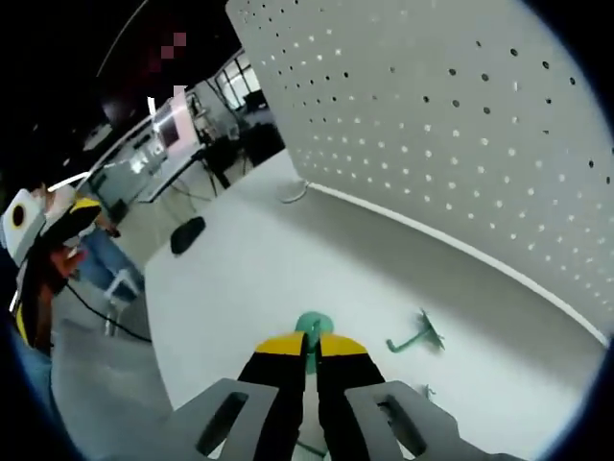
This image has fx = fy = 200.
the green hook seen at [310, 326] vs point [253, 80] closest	The green hook seen at [310, 326].
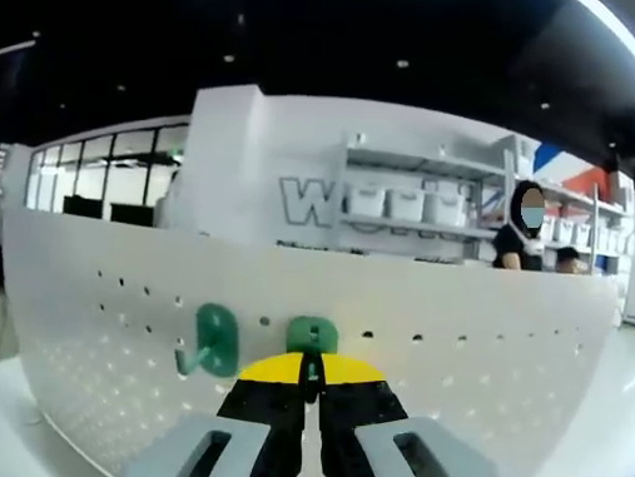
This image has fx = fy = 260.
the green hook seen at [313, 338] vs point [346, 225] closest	The green hook seen at [313, 338].
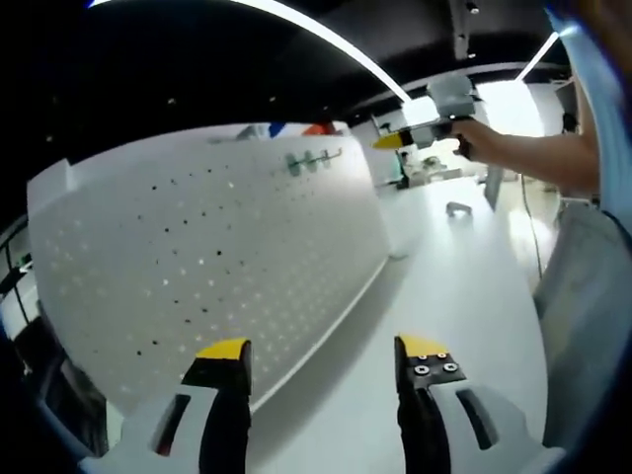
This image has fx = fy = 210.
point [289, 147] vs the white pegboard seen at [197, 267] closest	The white pegboard seen at [197, 267].
